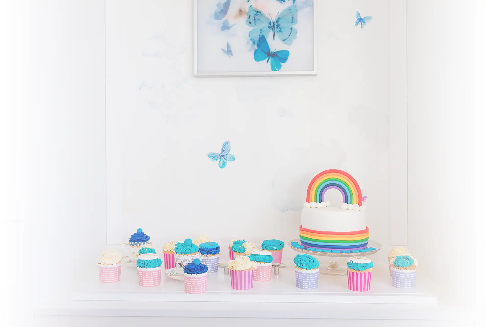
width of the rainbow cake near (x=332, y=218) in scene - 0.6 feet
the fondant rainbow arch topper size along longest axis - 0.5 feet
